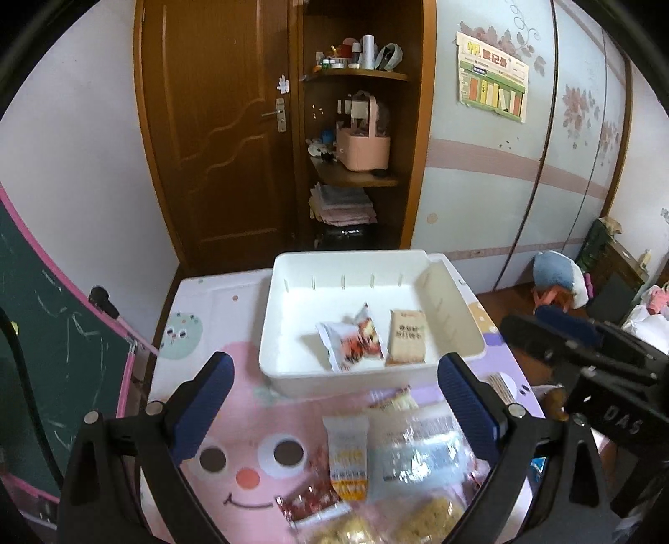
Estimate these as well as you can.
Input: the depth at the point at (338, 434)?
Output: 9.9 inches
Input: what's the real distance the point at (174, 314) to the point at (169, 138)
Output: 46.3 inches
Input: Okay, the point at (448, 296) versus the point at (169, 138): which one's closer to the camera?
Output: The point at (448, 296)
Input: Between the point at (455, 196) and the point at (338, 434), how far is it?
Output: 39.5 inches
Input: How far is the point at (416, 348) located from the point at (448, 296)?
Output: 4.5 inches
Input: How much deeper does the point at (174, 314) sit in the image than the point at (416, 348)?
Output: 2.6 inches
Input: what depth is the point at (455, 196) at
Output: 36.9 inches
